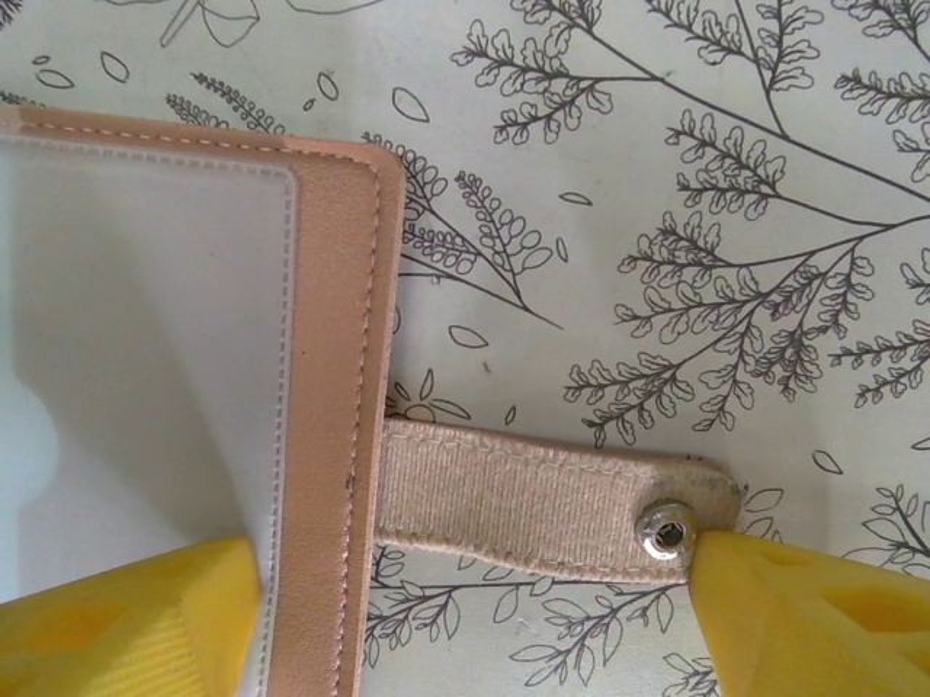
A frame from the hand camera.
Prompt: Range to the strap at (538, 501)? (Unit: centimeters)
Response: I'd say 9.4 centimeters.

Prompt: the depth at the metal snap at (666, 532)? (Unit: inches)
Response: It's roughly 3.6 inches from the lens.

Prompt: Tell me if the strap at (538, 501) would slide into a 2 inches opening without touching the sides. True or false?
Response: True

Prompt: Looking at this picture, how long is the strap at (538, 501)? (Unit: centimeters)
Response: Probably 5.6 centimeters.

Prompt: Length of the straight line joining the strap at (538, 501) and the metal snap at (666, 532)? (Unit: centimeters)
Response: Looks like 2.1 centimeters.

